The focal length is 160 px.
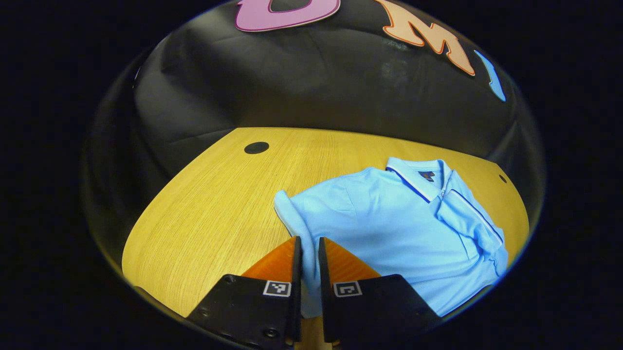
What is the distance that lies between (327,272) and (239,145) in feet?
1.038

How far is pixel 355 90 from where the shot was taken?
29.1 centimetres

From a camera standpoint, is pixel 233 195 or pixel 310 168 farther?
pixel 310 168

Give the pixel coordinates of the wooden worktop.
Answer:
[210, 204]

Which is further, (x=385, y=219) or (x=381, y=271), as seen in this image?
(x=385, y=219)

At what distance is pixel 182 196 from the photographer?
0.610 feet

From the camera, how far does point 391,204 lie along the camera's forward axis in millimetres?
187

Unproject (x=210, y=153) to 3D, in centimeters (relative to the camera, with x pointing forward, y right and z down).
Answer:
(28.5, -22.1, -6.3)

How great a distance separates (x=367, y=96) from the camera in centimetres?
29.6

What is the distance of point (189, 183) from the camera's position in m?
0.208

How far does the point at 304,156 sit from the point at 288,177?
0.215 feet

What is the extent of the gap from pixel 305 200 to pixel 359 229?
0.255 ft

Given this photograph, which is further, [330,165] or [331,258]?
[330,165]

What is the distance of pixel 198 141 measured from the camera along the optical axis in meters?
0.428

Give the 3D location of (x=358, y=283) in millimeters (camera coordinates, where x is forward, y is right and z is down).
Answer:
(62, 25, 63)

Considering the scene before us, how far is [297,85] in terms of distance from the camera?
0.987 ft

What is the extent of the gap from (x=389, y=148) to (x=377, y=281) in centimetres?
31.8

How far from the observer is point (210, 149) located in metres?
0.299
